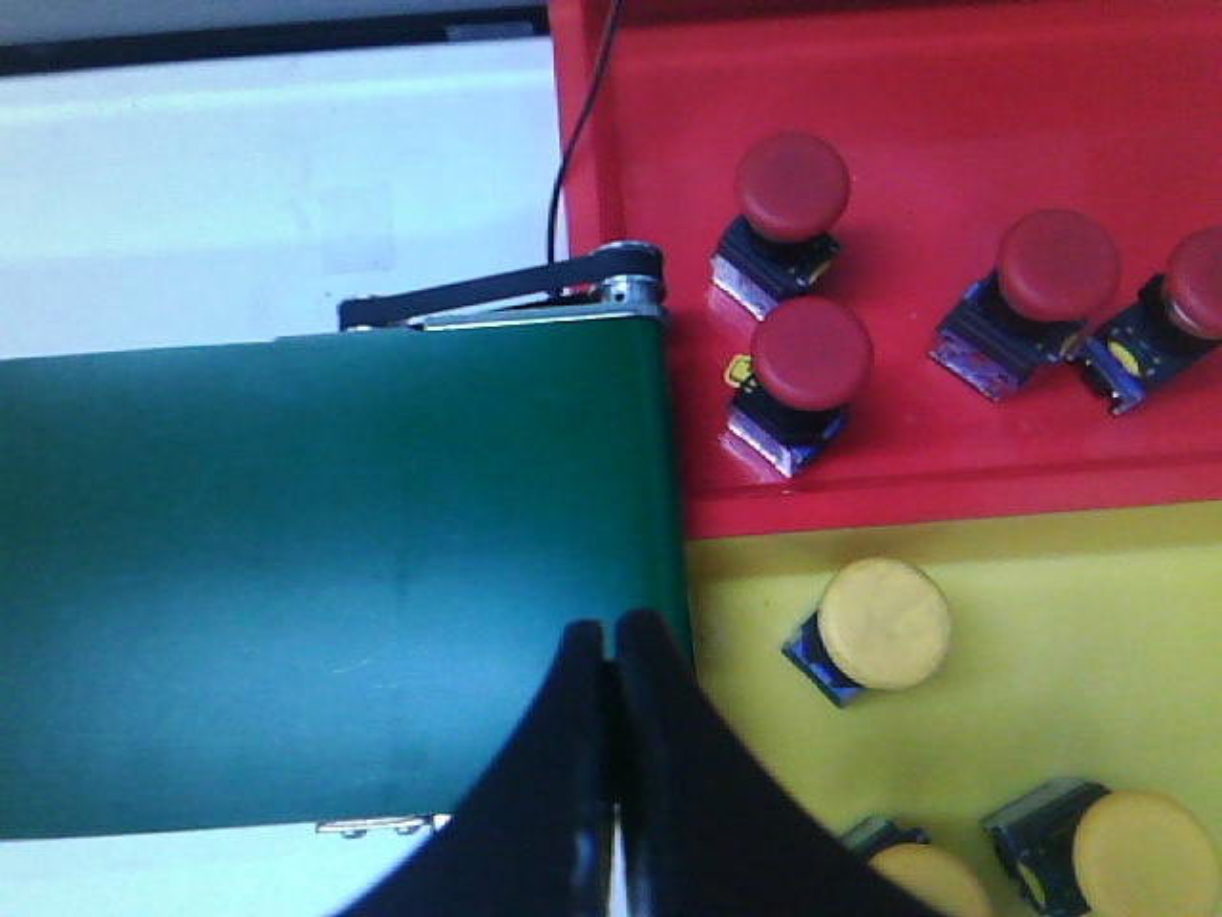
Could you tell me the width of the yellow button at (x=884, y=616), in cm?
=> approx. 3.7 centimeters
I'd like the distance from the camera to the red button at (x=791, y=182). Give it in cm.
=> approx. 31.3 centimeters
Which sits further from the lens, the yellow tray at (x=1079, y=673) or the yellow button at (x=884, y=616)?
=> the yellow tray
